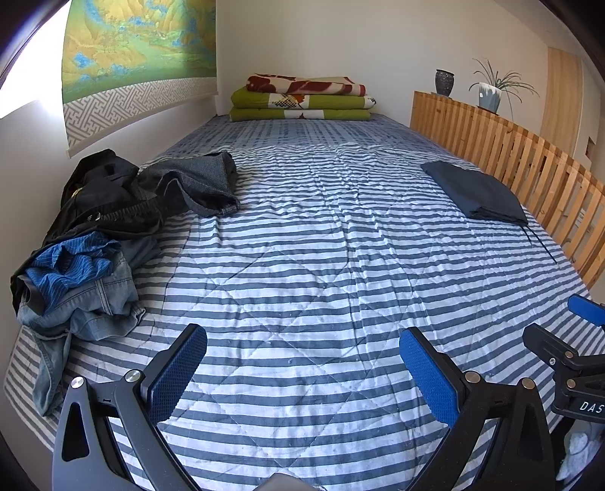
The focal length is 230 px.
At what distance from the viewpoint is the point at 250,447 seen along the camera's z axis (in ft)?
0.507

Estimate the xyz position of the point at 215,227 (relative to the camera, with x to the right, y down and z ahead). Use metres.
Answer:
(-0.150, -0.053, 0.376)

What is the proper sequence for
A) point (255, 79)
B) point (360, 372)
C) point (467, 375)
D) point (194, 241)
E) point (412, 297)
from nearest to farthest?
point (467, 375), point (360, 372), point (412, 297), point (194, 241), point (255, 79)

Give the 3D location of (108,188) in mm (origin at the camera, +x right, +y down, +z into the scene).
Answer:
(-352, -127, 300)

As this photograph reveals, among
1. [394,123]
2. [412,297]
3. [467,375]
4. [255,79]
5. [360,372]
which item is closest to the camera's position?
[467,375]

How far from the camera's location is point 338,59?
3.925ft

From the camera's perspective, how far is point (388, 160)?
59.8 cm

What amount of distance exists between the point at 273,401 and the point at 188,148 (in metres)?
0.904

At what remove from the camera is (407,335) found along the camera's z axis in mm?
100

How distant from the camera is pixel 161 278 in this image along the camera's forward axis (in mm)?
302

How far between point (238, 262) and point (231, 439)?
0.748 feet

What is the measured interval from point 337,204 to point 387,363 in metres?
0.283

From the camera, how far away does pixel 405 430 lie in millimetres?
155

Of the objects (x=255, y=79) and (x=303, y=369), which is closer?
(x=303, y=369)

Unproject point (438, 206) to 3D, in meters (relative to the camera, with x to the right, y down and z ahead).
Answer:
(0.269, -0.106, 0.410)

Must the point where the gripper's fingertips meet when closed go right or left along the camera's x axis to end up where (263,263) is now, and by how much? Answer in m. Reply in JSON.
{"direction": "left", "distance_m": 0.055}

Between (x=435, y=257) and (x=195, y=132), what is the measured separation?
49.16 inches

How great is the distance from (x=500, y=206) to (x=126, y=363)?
750mm

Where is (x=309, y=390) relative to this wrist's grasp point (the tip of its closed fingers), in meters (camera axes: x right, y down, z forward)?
(0.005, 0.088, 0.065)

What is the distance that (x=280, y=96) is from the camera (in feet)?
3.501

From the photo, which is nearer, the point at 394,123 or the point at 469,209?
the point at 469,209

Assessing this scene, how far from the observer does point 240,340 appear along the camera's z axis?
0.780 feet

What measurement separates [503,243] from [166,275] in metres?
0.589

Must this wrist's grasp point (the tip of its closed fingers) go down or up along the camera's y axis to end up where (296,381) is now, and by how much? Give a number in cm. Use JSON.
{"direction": "down", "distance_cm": 8.2}

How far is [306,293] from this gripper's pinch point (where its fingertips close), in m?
0.143

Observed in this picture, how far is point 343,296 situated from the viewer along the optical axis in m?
0.265

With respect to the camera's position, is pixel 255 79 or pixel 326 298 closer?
pixel 326 298
